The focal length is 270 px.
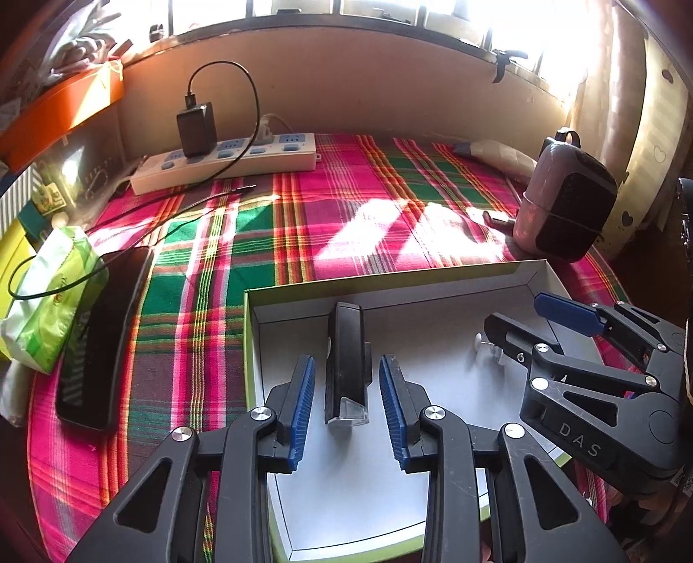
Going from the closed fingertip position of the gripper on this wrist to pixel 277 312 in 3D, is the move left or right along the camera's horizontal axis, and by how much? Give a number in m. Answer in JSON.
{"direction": "left", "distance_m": 0.042}

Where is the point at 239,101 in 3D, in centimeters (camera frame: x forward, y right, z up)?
(32.8, -17.4, 31.5)

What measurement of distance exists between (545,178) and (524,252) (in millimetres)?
89

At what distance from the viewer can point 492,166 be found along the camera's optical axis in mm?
371

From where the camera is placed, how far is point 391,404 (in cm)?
9.0

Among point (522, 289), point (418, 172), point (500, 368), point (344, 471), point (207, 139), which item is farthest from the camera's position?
point (418, 172)

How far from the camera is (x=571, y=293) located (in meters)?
0.218

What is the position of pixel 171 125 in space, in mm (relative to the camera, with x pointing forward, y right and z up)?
(318, -301, 291)

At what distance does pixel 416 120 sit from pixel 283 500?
0.538 metres

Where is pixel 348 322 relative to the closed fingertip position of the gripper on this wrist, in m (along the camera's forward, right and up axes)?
(0.013, 0.001, 0.019)

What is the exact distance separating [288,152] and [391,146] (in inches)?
7.19

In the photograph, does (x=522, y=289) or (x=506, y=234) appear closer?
(x=522, y=289)

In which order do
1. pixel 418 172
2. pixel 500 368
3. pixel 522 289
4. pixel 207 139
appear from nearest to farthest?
pixel 500 368
pixel 522 289
pixel 207 139
pixel 418 172

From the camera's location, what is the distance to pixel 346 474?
0.388 feet

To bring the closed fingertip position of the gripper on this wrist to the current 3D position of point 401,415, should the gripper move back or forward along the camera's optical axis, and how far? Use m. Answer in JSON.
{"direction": "back", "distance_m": 0.051}

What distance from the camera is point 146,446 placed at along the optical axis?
109 mm

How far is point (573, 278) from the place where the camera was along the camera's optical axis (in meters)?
0.234

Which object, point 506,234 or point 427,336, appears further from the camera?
point 506,234

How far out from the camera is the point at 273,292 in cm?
14.7

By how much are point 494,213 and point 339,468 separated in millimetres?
307

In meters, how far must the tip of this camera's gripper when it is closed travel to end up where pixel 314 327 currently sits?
0.046

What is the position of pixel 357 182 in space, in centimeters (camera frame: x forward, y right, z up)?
(28.7, 1.3, 12.8)

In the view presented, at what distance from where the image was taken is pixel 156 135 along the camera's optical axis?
31.9 cm

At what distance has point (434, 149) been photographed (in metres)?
0.390

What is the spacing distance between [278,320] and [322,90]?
1.279ft

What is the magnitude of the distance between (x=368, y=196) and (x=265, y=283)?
152 millimetres

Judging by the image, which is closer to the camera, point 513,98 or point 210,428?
point 210,428
